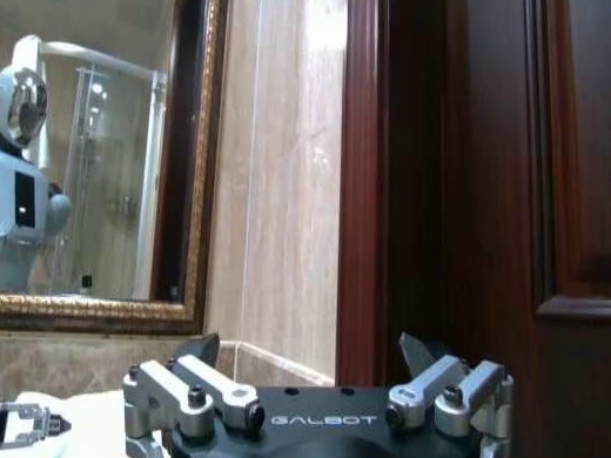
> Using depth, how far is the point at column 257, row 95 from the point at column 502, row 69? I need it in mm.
560 millimeters
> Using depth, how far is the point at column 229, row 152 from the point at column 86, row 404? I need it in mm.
464 millimeters
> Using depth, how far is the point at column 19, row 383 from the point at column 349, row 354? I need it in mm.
553 millimeters
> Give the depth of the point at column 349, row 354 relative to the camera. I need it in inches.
18.4 inches
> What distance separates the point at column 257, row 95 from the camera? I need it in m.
0.893 meters
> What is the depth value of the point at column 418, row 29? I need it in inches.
20.6 inches
